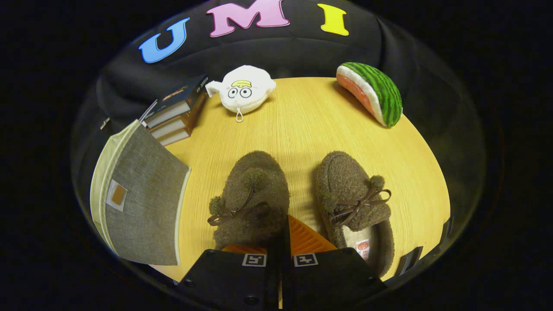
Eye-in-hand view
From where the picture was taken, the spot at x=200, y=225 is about 0.204 meters away.
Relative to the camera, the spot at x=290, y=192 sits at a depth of 0.232 meters.
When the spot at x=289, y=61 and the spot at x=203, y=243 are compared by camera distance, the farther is the spot at x=289, y=61.
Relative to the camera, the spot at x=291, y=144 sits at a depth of 0.294 meters.
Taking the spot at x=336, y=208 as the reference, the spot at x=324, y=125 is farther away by 0.173 meters.
